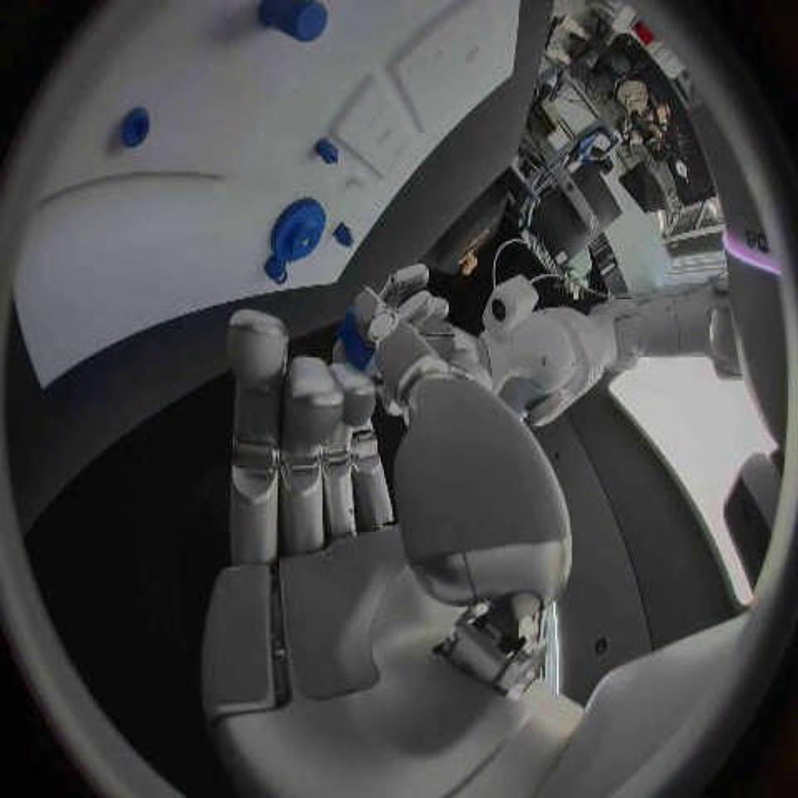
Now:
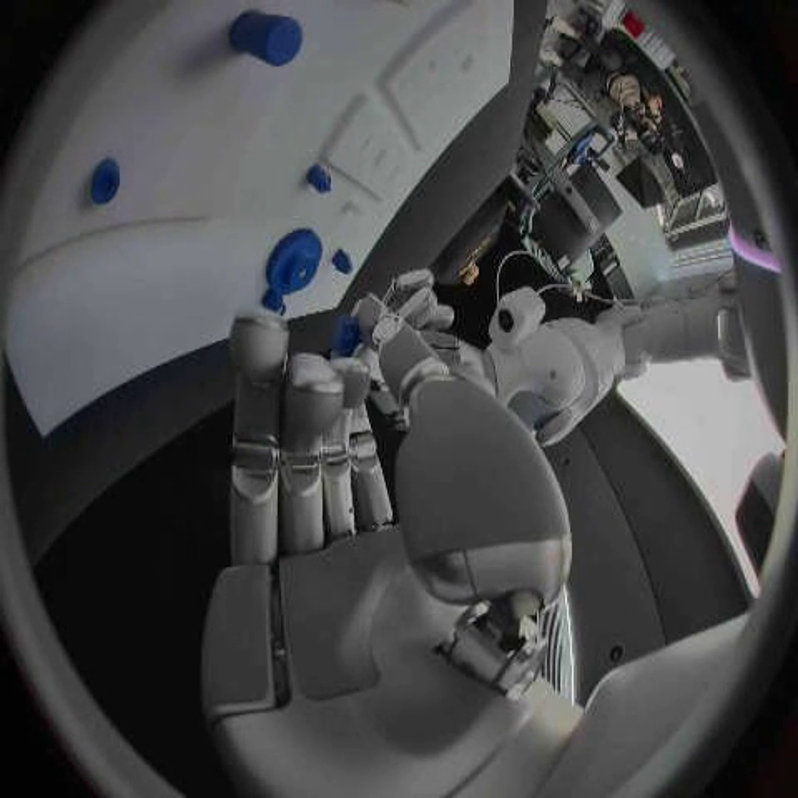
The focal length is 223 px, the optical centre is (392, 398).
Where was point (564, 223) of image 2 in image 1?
[564, 220]
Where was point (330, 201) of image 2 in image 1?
[335, 174]
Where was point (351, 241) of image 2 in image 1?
[353, 215]
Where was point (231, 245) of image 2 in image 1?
[241, 207]
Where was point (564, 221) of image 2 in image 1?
[564, 218]
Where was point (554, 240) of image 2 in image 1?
[553, 236]
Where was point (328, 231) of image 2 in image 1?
[332, 203]
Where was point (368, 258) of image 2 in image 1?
[368, 234]
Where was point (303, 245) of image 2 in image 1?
[308, 214]
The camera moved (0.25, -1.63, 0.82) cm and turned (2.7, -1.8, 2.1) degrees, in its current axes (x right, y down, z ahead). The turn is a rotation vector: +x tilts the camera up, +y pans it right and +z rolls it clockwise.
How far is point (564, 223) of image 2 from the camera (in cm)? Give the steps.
In image 1: (564, 220)
Lens distortion: too large to triangulate
Estimated depth ≈ 85.4 cm
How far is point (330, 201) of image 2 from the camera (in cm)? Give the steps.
In image 1: (335, 174)
Lens distortion: too large to triangulate
Estimated depth ≈ 17.2 cm
